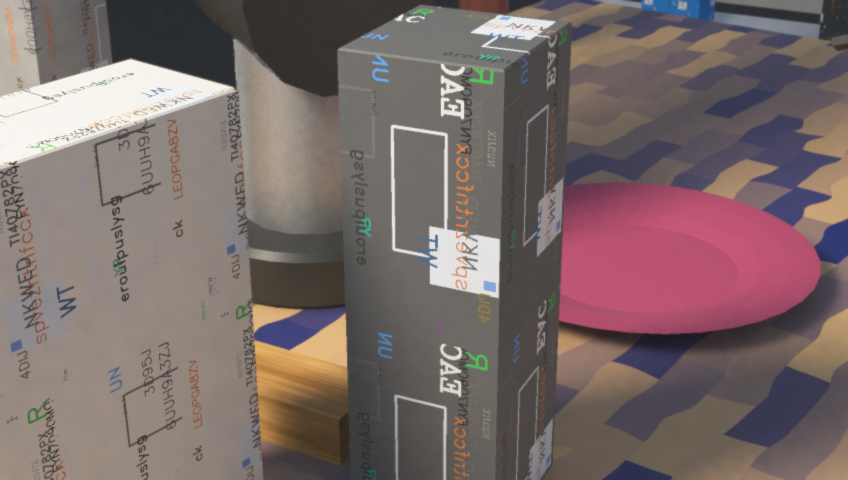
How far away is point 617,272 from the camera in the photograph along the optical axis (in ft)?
2.547

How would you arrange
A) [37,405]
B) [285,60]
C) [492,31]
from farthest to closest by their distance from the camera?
[285,60]
[492,31]
[37,405]

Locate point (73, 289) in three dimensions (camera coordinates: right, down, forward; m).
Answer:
(-0.119, 0.017, 0.446)

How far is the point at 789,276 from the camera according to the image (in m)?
0.751

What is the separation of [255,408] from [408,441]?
6.4 centimetres

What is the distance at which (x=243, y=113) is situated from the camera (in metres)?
0.744

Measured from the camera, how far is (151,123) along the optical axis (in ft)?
1.488

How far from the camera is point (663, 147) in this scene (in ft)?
3.214

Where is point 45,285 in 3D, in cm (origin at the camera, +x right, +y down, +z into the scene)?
(-12.5, 1.5, 43.6)

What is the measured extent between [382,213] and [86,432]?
135 millimetres

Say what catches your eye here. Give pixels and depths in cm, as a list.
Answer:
- box (453, 242): 49.3 cm

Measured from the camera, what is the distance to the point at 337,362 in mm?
688

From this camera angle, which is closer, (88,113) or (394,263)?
(88,113)

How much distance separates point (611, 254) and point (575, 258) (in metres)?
0.023

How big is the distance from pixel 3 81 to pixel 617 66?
573mm

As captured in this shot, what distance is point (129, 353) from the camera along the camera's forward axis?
0.474 meters

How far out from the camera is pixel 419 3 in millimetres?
703

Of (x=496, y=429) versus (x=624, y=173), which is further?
(x=624, y=173)
